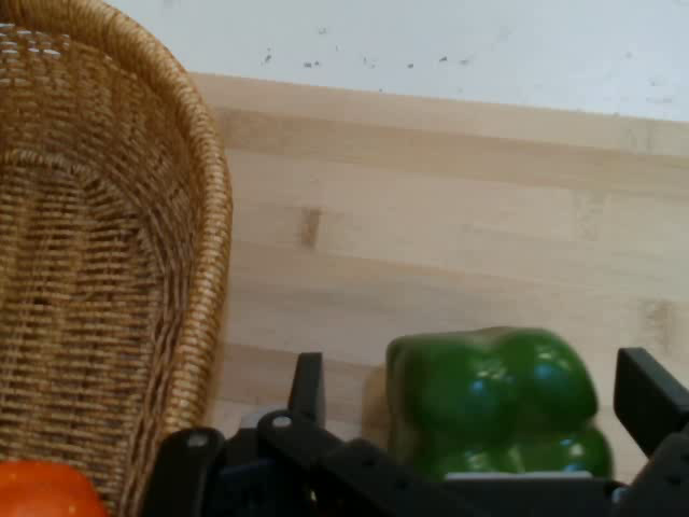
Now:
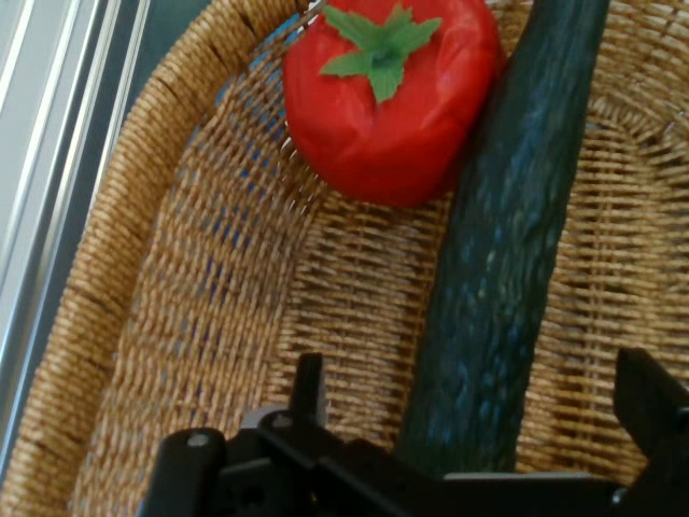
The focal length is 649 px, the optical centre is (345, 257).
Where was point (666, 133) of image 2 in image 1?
[104, 179]
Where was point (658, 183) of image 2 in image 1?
[89, 218]
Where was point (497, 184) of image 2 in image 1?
out of view
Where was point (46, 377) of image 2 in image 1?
out of view
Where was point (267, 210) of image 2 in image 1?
out of view
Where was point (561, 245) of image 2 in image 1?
[6, 269]
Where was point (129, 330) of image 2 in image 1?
out of view
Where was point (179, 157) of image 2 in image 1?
out of view
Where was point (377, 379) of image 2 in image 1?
out of view
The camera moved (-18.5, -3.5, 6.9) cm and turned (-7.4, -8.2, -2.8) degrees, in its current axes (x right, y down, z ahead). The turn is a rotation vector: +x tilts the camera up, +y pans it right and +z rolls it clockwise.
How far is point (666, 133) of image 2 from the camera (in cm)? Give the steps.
Match in image 1: (104, 179)
Lens distortion: small
Without the rotation = (104, 179) rotated by (7.4, 8.2, 2.8) degrees = (207, 88)
Shift in x = 207 − 666 = -459 px
Pixels from centre = 207 − 345 = -138 px
Depth = (focal length × move right − pixels from centre × move ahead) / shift = (649 × (-18.5) − (-138) × 6.9) / (-459) = (-12006.5 − (-952.2)) / (-459) = -11054.3 / (-459) = 24.1 cm
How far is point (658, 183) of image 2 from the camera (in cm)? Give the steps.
Match in image 1: (89, 218)
Lens distortion: small
Without the rotation = (89, 218) rotated by (7.4, 8.2, 2.8) degrees = (192, 126)
Shift in x = 192 − 658 = -466 px
Pixels from centre = 192 − 345 = -153 px
Depth = (focal length × move right − pixels from centre × move ahead) / shift = (649 × (-18.5) − (-153) × 6.9) / (-466) = (-12006.5 − (-1055.7)) / (-466) = -10950.8 / (-466) = 23.5 cm
